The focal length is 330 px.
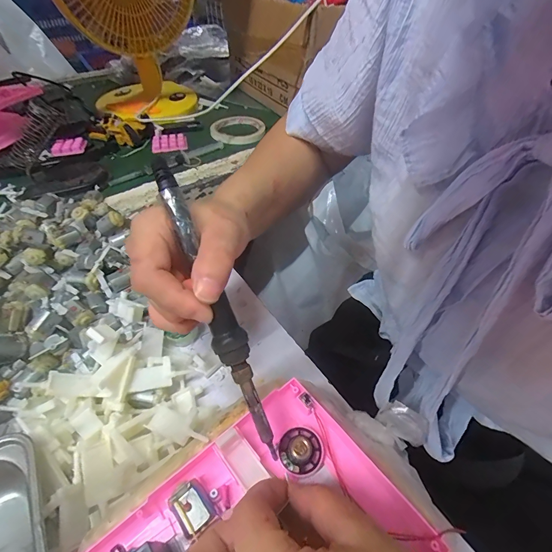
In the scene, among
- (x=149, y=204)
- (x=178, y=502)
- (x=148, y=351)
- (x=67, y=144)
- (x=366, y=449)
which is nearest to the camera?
(x=178, y=502)

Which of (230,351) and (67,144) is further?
(67,144)

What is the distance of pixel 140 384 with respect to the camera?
10.47 inches

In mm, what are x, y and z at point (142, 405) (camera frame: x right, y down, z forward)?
(-108, 105, 268)

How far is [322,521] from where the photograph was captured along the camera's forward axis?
16.3cm

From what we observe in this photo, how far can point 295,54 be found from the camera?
538 mm

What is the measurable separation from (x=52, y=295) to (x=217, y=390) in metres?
0.19

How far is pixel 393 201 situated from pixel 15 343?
344 millimetres

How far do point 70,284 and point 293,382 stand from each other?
0.25 meters

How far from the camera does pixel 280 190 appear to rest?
1.063ft

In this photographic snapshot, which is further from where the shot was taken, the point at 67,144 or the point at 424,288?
the point at 67,144

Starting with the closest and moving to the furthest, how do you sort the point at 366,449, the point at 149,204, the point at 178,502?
1. the point at 178,502
2. the point at 366,449
3. the point at 149,204

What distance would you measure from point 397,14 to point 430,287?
0.18 m

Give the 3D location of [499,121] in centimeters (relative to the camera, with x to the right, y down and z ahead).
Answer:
(12.3, -8.5, 18.2)

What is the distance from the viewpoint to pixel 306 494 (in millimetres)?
182

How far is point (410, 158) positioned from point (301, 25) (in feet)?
1.34

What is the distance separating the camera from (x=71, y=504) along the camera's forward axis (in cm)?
21.0

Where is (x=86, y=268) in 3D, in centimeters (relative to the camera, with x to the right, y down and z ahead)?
(-19.2, -0.7, 33.6)

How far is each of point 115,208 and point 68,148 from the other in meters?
0.20

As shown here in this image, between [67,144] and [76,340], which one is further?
[67,144]

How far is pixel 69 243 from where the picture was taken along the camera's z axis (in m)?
0.36

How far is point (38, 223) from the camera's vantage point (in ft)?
1.28

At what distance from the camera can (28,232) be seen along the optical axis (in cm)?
36.2
